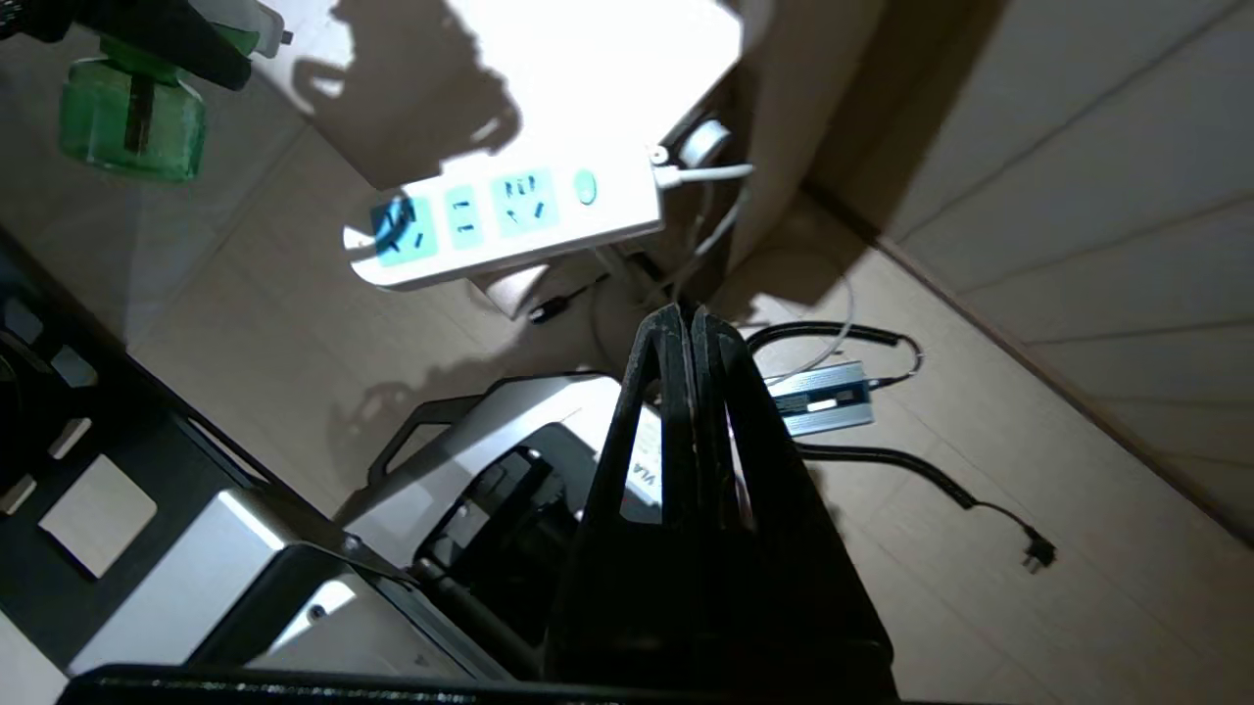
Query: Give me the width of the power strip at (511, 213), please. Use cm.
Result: 5.4 cm, roughly.
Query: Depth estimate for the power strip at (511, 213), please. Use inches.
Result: Somewhere near 12.6 in.
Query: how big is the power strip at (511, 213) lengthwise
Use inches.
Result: It's 6.4 in long.
